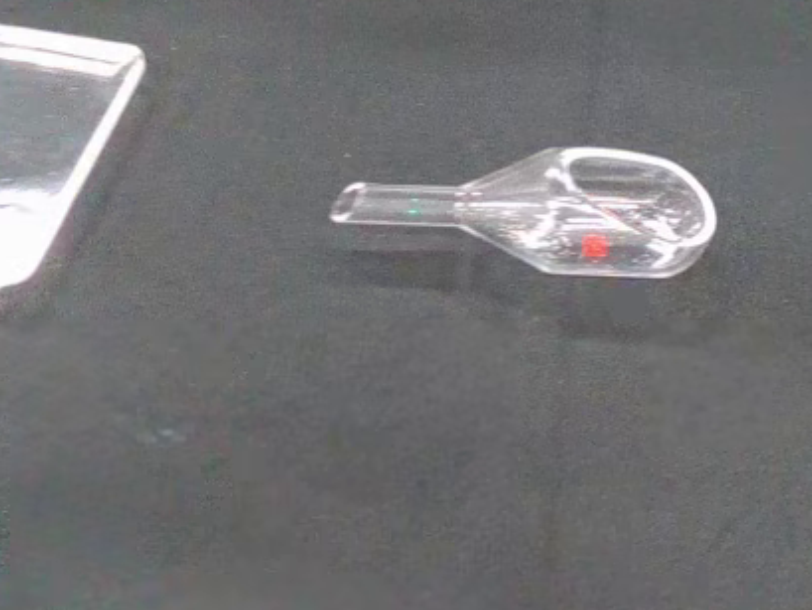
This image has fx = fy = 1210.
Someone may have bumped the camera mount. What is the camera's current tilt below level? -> approximately 53°
